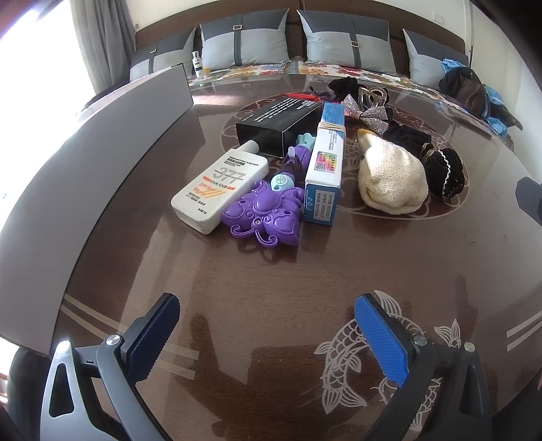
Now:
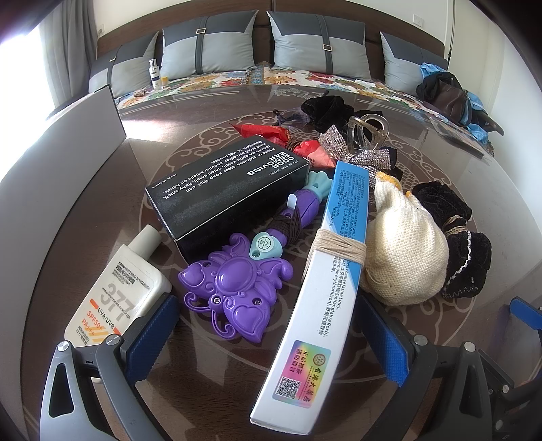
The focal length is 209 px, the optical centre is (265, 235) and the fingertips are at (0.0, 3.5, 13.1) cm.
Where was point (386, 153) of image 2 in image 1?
[383, 108]
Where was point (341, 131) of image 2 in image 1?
[355, 99]
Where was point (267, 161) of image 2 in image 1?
[306, 105]
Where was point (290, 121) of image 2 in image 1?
[321, 97]
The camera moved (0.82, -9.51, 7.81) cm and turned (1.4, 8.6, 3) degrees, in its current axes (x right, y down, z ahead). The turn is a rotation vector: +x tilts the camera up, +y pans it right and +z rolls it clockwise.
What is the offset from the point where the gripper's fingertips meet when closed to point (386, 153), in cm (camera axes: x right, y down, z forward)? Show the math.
Match in image 1: (383, 108)
Lens distortion: too large to triangulate
Estimated depth ≈ 15.0 cm
Right of the camera ≈ 10.6 cm
Down from the camera ≈ -7.2 cm
Offset = (right, down, depth) - fingertips = (10.6, -7.2, 15.0) - (0.0, 3.5, 13.1) = (10.6, -10.7, 1.9) cm
Would the fingertips close on that exact spot? no
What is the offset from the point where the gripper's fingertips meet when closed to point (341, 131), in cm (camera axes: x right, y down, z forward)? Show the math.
Match in image 1: (355, 99)
Lens distortion: too large to triangulate
Estimated depth ≈ 18.4 cm
Right of the camera ≈ 7.7 cm
Down from the camera ≈ -10.6 cm
Offset = (right, down, depth) - fingertips = (7.7, -10.6, 18.4) - (0.0, 3.5, 13.1) = (7.7, -14.1, 5.3) cm
Would the fingertips close on that exact spot? no
